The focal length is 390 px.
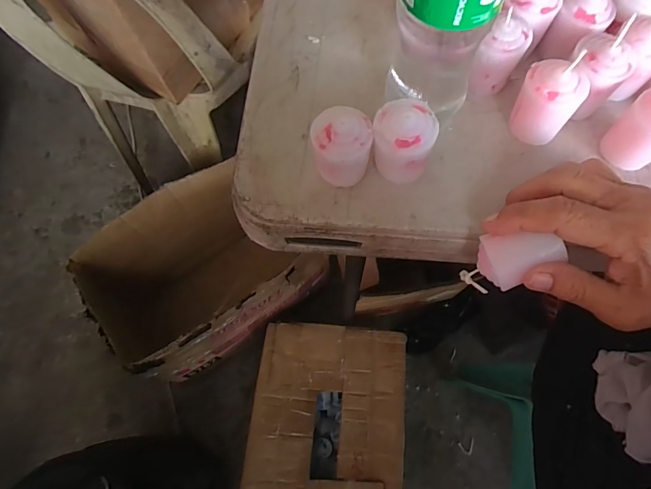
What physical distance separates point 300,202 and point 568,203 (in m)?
0.165

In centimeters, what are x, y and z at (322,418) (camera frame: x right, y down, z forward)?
(-0.7, 38.9, 85.3)

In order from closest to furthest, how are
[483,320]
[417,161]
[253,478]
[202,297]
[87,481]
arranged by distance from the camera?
1. [417,161]
2. [87,481]
3. [253,478]
4. [483,320]
5. [202,297]

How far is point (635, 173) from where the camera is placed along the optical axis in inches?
10.53

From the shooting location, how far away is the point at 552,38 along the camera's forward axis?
0.937ft

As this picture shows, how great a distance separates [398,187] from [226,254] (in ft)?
3.046

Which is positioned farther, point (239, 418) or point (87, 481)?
point (239, 418)

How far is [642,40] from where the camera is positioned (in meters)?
0.253

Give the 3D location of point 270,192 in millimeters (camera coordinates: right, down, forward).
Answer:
(-38, -35, 279)

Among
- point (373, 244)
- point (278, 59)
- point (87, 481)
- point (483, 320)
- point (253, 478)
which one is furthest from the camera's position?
point (483, 320)

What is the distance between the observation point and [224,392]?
3.252 ft

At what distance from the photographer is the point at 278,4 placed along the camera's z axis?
0.336 m

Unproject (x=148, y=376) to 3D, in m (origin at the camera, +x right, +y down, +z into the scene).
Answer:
(-0.335, 0.252, 0.753)

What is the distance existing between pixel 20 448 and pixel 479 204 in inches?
51.88

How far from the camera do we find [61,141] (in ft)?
4.200

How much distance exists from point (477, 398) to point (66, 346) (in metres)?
1.110

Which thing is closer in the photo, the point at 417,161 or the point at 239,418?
the point at 417,161

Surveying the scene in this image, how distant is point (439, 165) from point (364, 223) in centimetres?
6.9

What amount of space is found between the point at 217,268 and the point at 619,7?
3.389 feet

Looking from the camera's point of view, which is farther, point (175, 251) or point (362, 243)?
point (175, 251)

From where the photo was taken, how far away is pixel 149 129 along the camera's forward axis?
4.052 feet

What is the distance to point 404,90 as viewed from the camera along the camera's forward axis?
27.2cm

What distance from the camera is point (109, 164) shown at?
47.94 inches
